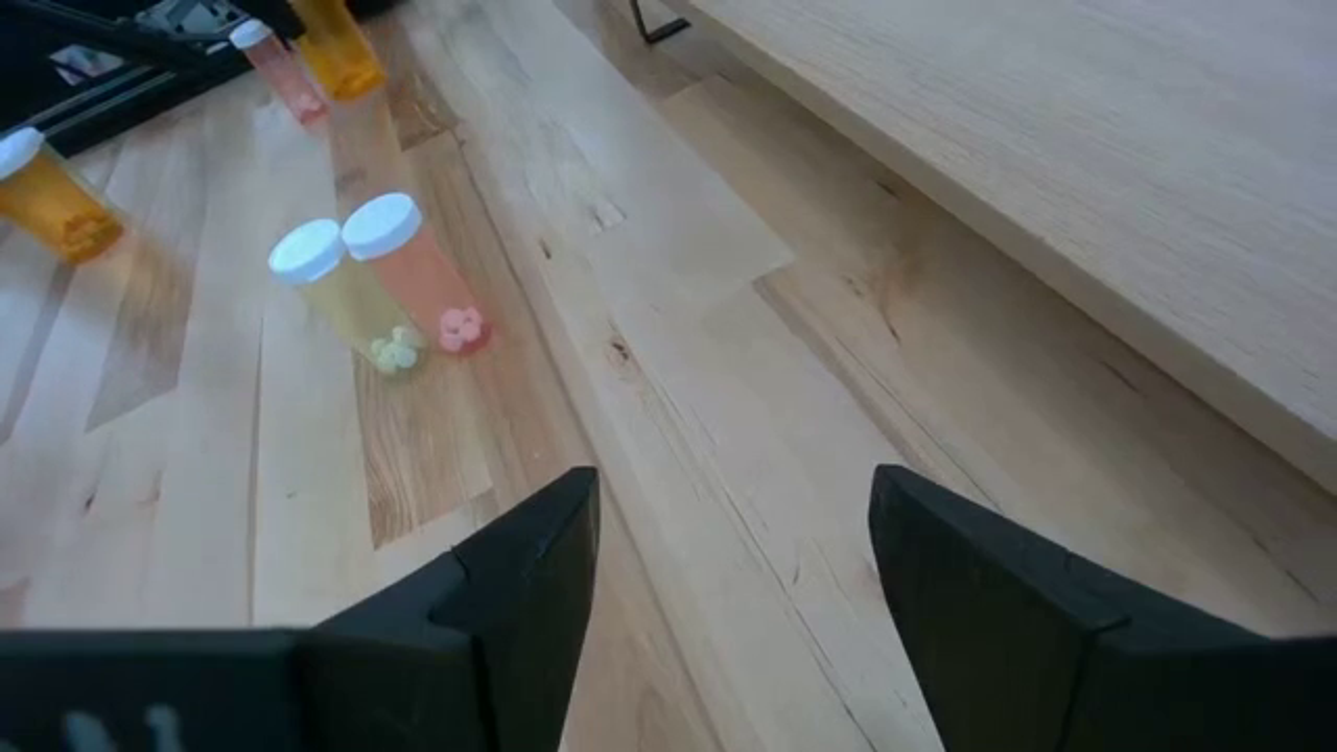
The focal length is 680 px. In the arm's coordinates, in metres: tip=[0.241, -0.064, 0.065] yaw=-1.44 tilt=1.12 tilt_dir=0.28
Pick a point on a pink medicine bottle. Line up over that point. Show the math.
Pink medicine bottle: at (387, 232)
Where the gripper would land: (812, 657)
Offset right in the image ≈ -0.114 m
Offset up in the image ≈ 0.125 m
Image right, in the arm's axes = (cos(yaw), sin(yaw)) = (cos(-1.44), sin(-1.44)) = (0.130, -0.991)
Image up, in the arm's axes = (-sin(yaw), cos(yaw)) = (0.991, 0.130)
Move = offset right × image right + offset up × image up = -0.114 × (0.130, -0.991) + 0.125 × (0.991, 0.130) = (0.109, 0.129) m
Target = tip + move = (0.241, -0.064) + (0.109, 0.129) = (0.350, 0.065) m
Length of the move = √(0.109² + 0.129²) = 0.169 m
Lined up before moving (within 0.02 m)? 0.169 ≥ 0.02, so no
